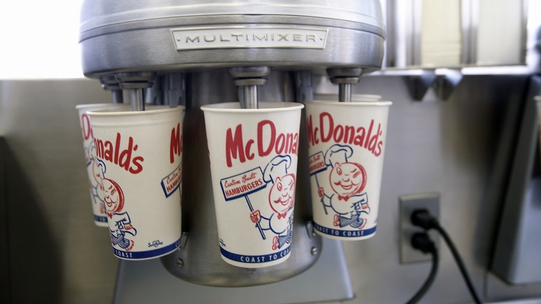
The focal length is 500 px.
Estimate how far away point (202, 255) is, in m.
0.520
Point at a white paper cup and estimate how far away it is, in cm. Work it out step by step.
Position in the image: (254, 180)
Opposite edges: (252, 109), (255, 267)
Span in pixels = √((255 − 252)² + (267 − 109)²) = 158 px
Physical span ≈ 14.0 cm
Depth = focal length × physical span / span in pixels = 500 × 14.0 / 158 = 44.3 cm
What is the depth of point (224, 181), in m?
0.448
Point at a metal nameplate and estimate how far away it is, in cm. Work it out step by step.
Position in the image: (250, 37)
Opposite edges: (173, 38), (326, 37)
Span in pixels = √((326 − 173)² + (38 − 37)²) = 153 px
Physical span ≈ 13.0 cm
Depth = focal length × physical span / span in pixels = 500 × 13.0 / 153 = 42.5 cm
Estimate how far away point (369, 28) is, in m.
0.480
